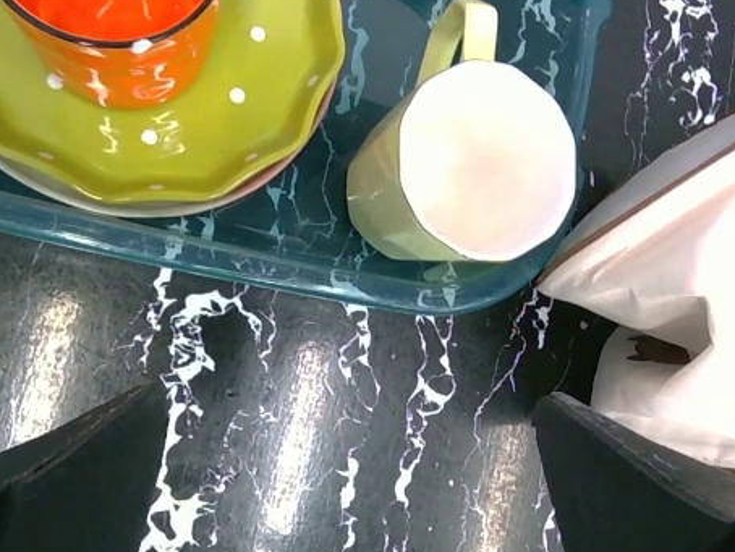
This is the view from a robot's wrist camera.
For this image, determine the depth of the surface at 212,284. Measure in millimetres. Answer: That's 340 millimetres.
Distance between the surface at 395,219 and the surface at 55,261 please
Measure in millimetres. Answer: I'd say 176 millimetres.
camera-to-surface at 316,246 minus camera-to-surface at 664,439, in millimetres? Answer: Around 74 millimetres deeper.
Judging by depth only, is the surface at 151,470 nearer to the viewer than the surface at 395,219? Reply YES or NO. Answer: YES
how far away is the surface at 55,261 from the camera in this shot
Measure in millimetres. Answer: I'd estimate 318 millimetres.
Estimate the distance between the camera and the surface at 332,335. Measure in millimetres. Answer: Roughly 358 millimetres from the viewpoint.
